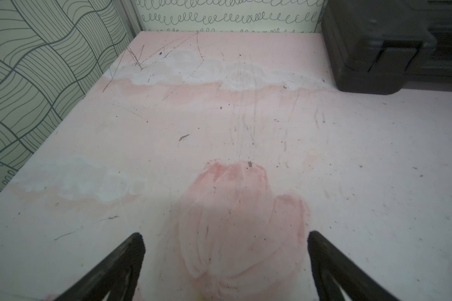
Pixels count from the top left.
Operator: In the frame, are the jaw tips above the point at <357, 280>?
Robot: Yes.
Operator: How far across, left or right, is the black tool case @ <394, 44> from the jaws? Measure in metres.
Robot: Right by 0.174 metres.
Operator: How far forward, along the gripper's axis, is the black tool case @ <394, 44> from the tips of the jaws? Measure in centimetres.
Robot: 13.5 centimetres.
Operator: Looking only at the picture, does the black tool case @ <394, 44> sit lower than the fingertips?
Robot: No.
